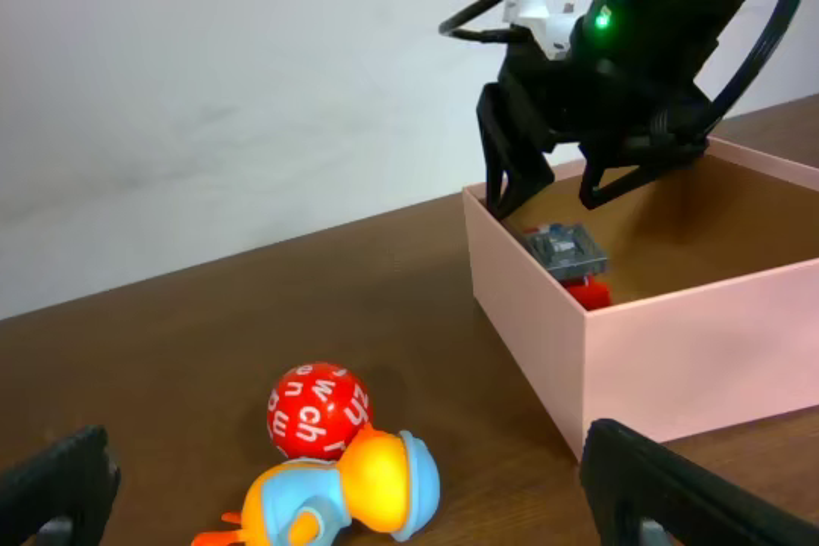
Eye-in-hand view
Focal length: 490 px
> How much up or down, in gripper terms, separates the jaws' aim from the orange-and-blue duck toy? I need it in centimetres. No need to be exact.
Go 13 cm down.
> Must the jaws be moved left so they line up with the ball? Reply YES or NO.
YES
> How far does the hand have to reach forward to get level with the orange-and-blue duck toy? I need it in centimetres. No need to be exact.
10 cm from the fingertips.
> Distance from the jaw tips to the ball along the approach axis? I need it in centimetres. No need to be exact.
About 15 cm along the axis.
